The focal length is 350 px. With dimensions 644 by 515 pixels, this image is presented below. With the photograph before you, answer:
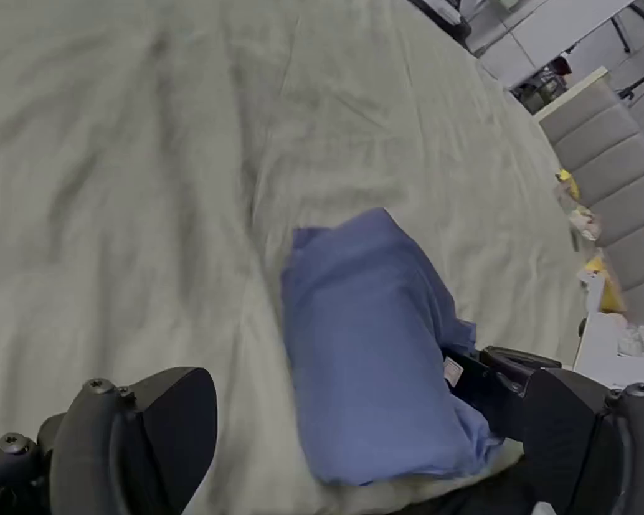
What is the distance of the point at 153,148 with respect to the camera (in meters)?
0.203

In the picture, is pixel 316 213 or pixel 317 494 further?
pixel 316 213

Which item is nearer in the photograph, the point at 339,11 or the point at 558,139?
the point at 339,11

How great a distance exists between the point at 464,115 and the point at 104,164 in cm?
62.3

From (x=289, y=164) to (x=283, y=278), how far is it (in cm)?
9.8

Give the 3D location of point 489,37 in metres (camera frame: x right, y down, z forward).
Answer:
(1.757, -2.357, 3.005)

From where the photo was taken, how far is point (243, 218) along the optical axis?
0.740 ft

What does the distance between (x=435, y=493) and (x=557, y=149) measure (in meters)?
1.310

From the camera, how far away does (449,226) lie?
38.6 centimetres

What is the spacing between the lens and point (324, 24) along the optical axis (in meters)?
0.413

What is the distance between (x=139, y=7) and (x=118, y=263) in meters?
0.232

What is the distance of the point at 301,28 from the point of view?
0.370 meters

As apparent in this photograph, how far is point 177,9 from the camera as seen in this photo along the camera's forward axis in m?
0.259

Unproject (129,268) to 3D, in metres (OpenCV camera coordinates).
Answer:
(-0.100, 0.008, 0.170)

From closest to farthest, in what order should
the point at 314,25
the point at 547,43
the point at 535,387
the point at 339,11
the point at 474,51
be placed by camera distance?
the point at 535,387, the point at 314,25, the point at 339,11, the point at 547,43, the point at 474,51

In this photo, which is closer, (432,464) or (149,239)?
(432,464)

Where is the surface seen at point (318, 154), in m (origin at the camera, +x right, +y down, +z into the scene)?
(-0.004, -0.088, 0.295)

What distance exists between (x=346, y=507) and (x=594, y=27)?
3.217m

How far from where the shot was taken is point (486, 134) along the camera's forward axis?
2.116ft

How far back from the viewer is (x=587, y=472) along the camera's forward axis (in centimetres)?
5.7

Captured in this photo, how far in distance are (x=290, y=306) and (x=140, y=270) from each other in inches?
3.48

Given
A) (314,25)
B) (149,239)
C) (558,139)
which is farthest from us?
(558,139)

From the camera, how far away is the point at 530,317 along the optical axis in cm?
42.7
